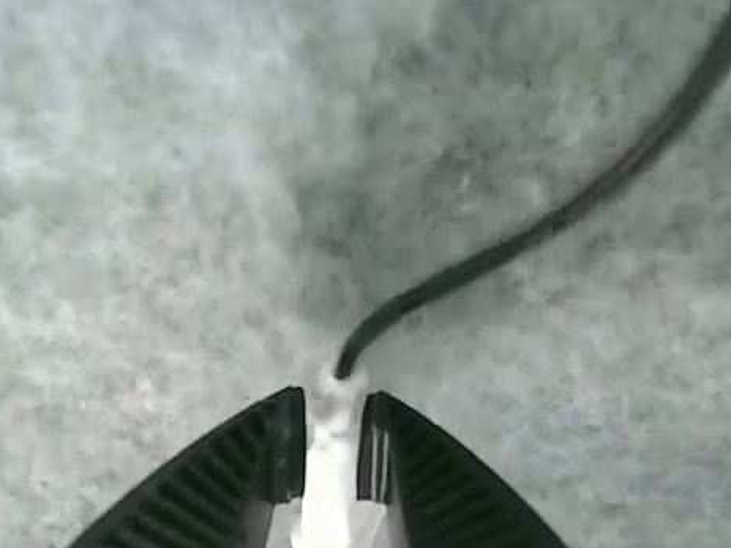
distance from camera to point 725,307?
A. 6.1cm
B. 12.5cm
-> B.
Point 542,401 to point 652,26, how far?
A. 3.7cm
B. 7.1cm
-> B.
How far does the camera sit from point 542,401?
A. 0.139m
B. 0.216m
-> A.
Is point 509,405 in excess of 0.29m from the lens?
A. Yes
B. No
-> B.
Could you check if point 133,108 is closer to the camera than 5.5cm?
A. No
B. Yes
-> A.
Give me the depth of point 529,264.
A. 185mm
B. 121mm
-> B.
